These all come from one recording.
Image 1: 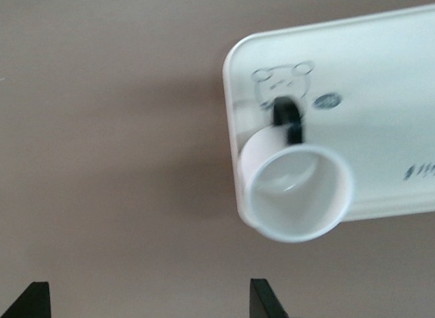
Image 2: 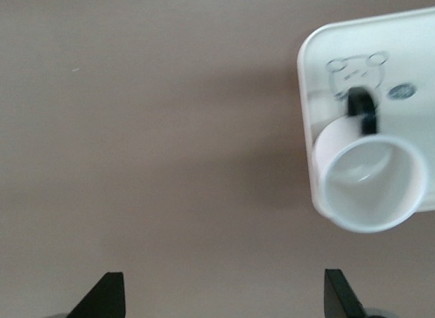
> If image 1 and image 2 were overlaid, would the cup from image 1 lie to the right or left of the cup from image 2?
left
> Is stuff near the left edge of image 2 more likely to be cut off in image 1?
yes
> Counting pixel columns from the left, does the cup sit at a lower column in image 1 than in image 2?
yes
